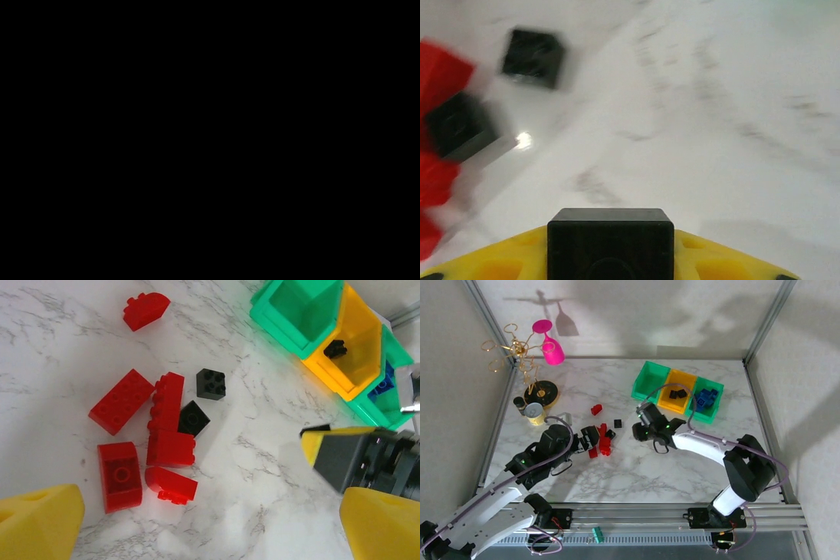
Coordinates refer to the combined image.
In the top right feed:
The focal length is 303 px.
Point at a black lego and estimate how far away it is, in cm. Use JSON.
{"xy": [611, 248], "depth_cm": 7.4}
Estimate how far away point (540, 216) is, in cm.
18.1
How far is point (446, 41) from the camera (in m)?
0.216
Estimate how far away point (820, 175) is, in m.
0.155
